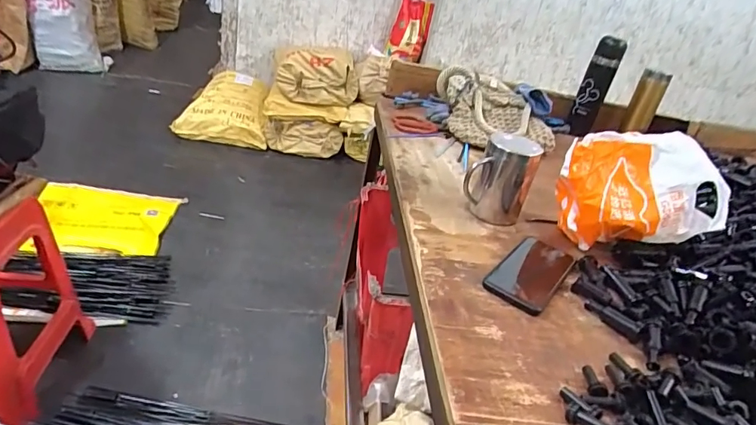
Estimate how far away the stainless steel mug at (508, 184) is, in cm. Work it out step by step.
Endpoints: (518, 135), (483, 221)
Actual span: about 13.9 cm
Span in pixels = sqrt((518 - 483)^2 + (221 - 135)^2) = 93 px
Focal length: about 480 px
Depth = focal length * actual span / span in pixels = 480 * 13.9 / 93 = 71.7 cm
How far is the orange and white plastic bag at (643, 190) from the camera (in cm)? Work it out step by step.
Endpoints: (555, 190), (731, 190)
Actual span: about 24.5 cm
Span in pixels = 731 - 555 = 176 px
Depth = focal length * actual span / span in pixels = 480 * 24.5 / 176 = 66.8 cm
